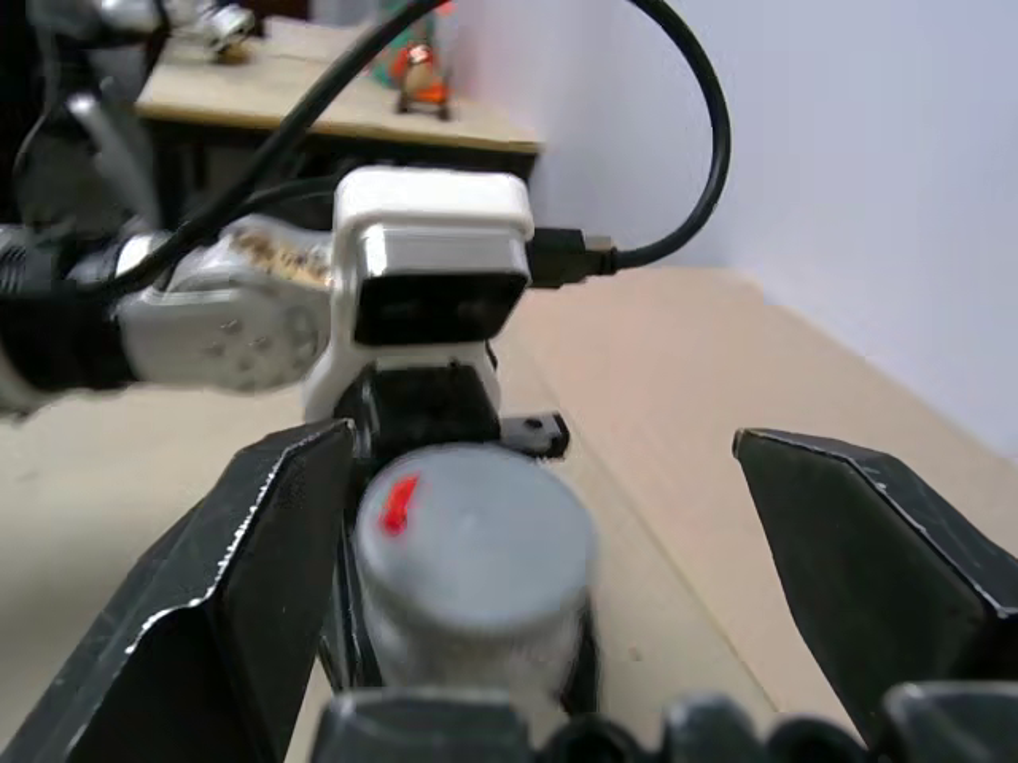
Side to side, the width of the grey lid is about 5 cm.
